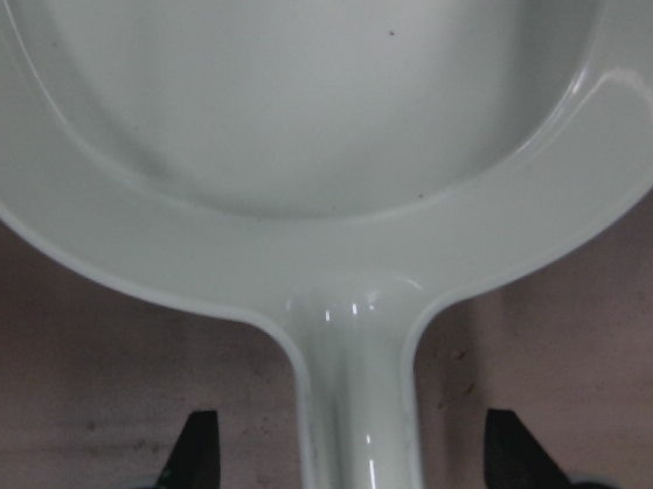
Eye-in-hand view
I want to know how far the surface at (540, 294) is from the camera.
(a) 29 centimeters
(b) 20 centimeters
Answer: b
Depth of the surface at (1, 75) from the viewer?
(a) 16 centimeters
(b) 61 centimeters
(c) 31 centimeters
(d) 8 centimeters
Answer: a
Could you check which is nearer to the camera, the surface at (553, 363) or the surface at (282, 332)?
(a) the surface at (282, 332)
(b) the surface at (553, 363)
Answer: a
